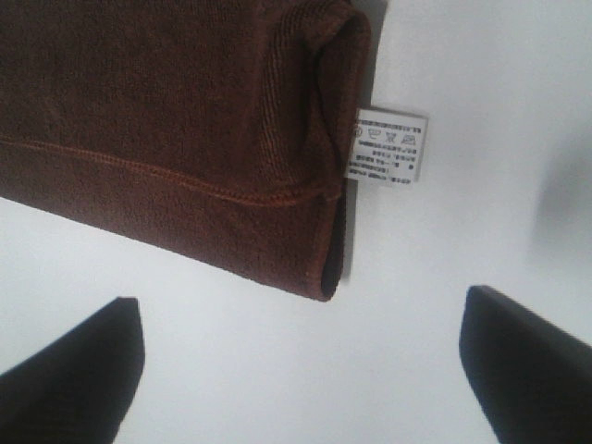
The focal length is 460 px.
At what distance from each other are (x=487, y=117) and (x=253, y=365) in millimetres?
166

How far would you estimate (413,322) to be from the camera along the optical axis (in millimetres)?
186

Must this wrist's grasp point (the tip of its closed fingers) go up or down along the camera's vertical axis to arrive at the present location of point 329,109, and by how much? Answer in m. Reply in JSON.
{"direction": "up", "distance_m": 0.064}

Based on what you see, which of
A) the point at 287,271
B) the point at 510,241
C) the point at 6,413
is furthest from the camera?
the point at 287,271

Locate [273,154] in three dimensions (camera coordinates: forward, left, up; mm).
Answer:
(158, 8, 18)

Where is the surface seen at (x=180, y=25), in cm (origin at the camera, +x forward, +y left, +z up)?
(17.4, 4.3, 6.7)

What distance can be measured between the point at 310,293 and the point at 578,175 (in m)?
0.10

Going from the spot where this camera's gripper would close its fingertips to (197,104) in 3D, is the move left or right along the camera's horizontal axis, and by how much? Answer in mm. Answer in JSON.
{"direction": "left", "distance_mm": 39}

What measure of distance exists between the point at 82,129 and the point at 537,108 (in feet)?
0.61

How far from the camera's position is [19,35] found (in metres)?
0.21

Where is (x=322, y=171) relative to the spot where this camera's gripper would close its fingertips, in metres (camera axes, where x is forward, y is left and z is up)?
(0.043, -0.009, 0.043)

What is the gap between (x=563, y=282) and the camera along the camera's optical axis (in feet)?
0.51

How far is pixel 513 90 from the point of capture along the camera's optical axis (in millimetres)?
142

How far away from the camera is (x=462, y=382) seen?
18.5cm

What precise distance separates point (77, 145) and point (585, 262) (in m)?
0.21

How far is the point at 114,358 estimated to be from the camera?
103mm

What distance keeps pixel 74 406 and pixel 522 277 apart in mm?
140

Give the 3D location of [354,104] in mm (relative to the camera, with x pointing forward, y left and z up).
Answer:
(157, -20, 34)

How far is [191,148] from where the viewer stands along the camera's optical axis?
189 mm

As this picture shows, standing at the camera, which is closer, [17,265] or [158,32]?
[158,32]

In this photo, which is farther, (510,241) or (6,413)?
(510,241)

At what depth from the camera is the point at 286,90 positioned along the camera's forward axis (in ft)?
0.49

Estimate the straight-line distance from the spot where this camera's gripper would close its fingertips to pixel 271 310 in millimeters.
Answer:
103

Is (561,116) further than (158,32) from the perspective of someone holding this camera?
No

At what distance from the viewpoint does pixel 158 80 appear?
184 millimetres

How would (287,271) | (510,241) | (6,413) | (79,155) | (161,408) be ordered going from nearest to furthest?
(6,413)
(510,241)
(287,271)
(79,155)
(161,408)
